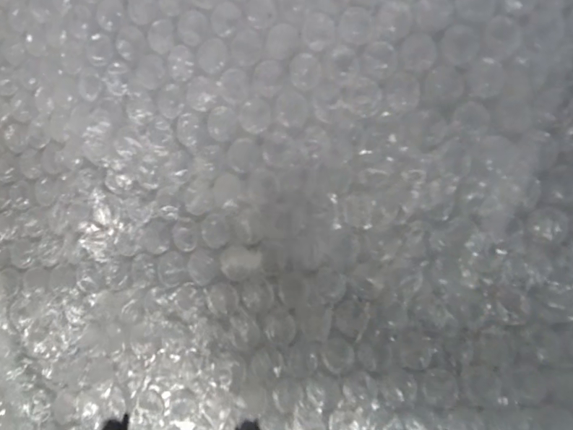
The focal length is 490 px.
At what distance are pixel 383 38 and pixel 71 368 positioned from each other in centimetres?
13.3

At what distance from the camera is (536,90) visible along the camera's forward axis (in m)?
0.136

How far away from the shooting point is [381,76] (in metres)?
0.136

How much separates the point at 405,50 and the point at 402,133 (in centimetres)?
2.1

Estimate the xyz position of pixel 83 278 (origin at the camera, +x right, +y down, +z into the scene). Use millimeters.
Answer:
(-66, 19, 149)

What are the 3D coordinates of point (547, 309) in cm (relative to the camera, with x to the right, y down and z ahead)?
(6.3, 2.1, 14.0)

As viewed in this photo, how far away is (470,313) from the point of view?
0.141 meters

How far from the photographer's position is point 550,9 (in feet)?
0.444

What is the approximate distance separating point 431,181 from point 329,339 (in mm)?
49

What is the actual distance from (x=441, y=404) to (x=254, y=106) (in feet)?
0.294

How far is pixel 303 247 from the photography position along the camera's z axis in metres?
0.144

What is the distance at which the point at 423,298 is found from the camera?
5.60 inches

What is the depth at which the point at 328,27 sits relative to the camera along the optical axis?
13.3 centimetres

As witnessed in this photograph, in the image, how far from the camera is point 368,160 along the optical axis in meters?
0.140

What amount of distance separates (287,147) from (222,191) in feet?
0.075

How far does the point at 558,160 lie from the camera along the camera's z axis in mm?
138

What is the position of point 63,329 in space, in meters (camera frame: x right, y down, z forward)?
(-0.073, 0.035, 0.152)

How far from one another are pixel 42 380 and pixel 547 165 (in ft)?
0.523
